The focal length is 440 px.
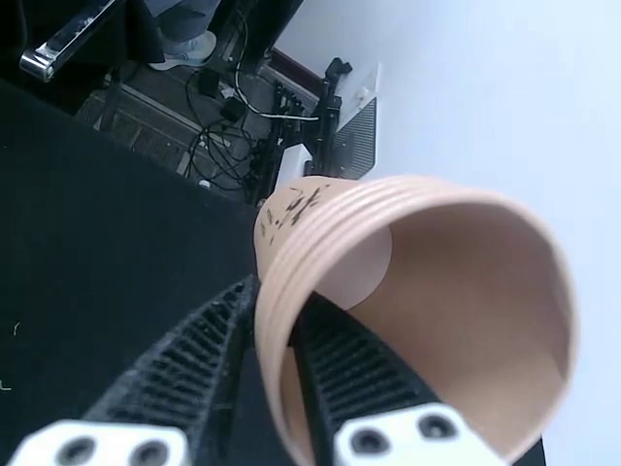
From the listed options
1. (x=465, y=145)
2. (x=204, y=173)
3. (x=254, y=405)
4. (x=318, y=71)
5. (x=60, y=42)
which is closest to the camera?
(x=254, y=405)

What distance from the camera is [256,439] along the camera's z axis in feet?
1.06

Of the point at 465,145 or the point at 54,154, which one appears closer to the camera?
the point at 54,154

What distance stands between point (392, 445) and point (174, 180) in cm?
34.3

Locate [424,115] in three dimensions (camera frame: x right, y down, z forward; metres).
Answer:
(0.298, -0.286, 1.109)

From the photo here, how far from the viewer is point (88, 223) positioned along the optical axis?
327mm

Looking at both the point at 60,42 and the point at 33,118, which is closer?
the point at 33,118

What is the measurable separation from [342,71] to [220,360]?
1.64 metres

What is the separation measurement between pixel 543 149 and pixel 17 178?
79.0 centimetres

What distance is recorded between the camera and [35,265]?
0.30 metres

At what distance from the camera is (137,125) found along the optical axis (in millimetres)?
1329

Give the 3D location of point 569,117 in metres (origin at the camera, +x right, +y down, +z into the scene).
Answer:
(0.455, -0.192, 0.765)

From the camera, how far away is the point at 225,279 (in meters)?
0.37

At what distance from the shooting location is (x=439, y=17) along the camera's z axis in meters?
1.19

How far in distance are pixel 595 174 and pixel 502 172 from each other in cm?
17.3

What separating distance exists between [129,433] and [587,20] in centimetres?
98.2

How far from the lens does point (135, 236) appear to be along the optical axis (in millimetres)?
342

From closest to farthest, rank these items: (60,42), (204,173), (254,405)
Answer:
1. (254,405)
2. (60,42)
3. (204,173)

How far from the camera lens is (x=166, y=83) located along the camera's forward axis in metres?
1.45

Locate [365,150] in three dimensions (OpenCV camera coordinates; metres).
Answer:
(0.173, -0.227, 1.281)

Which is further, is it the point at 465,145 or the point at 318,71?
the point at 318,71

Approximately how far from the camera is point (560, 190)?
0.73m

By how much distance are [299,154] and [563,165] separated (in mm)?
799
